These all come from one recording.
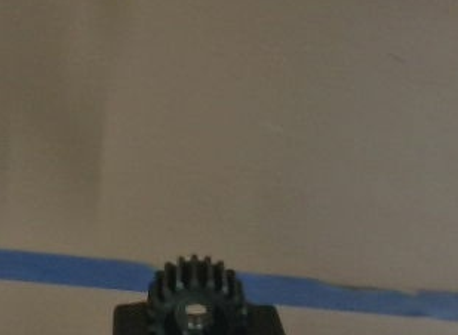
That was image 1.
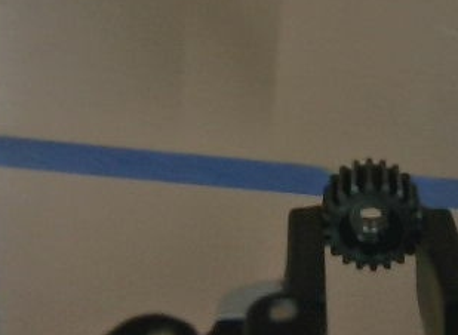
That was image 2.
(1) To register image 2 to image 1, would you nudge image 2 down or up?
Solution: Down.
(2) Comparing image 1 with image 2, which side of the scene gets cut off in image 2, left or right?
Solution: Right.
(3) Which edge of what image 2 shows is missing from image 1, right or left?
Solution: Left.
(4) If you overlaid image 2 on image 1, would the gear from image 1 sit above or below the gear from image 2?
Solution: Below.
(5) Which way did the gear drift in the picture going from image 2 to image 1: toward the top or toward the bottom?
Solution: Toward the bottom.
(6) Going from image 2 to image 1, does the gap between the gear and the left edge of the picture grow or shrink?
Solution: Shrink.
